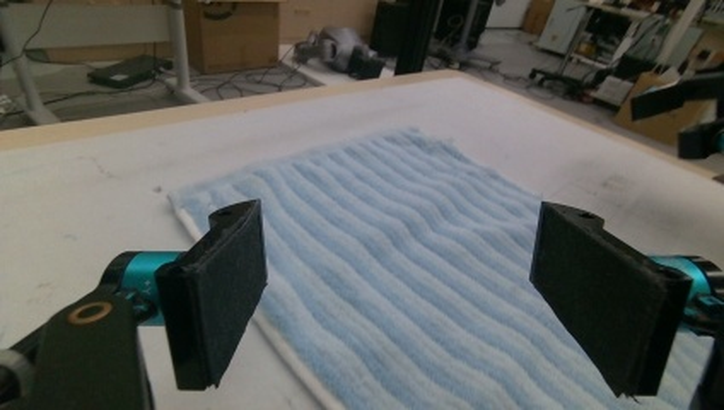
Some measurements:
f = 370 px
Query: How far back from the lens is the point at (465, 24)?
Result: 320.1 centimetres
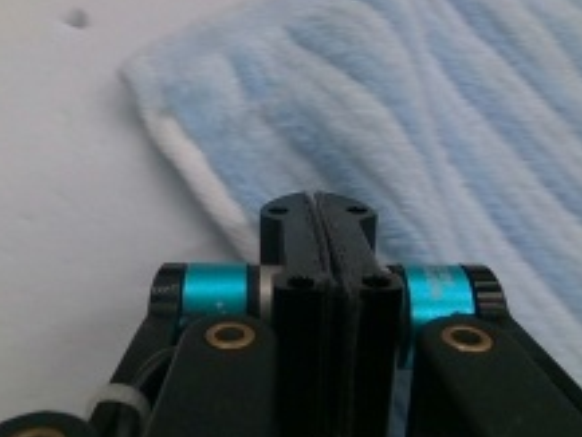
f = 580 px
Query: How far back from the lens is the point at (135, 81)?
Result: 13.4 centimetres
